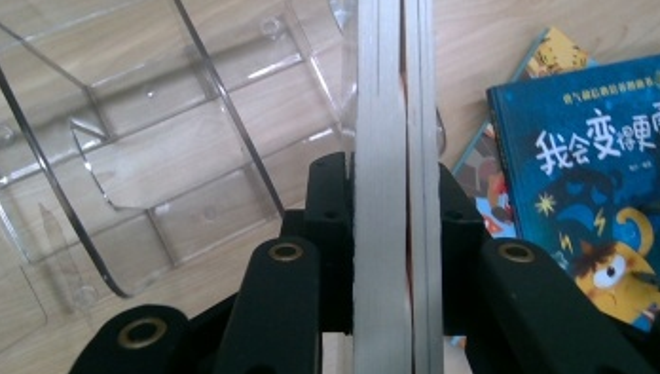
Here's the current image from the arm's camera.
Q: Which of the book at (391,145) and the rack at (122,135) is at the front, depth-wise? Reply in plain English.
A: The nearer to the camera, of the book at (391,145) and the rack at (122,135), is the book.
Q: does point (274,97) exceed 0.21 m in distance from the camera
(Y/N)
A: Y
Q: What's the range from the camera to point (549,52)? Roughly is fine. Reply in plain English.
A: In camera coordinates, point (549,52) has a depth of 0.34 m.
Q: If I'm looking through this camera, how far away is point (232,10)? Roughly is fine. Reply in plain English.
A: The camera is separated from point (232,10) by 0.31 m.
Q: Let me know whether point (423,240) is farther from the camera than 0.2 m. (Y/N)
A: N
